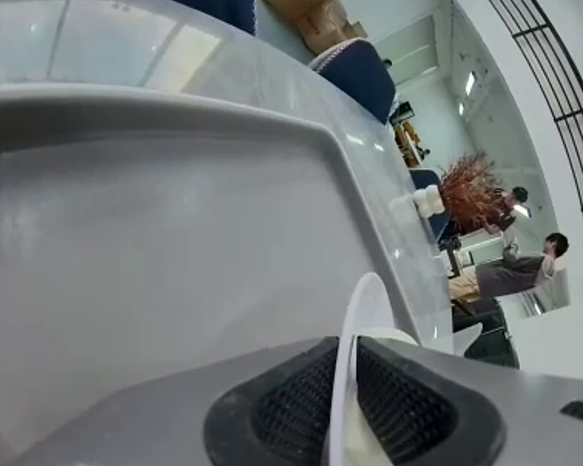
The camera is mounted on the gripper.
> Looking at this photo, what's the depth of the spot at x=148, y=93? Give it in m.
About 0.08 m
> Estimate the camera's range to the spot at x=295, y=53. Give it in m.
About 2.25 m
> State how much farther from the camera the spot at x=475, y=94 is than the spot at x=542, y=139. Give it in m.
About 1.17 m
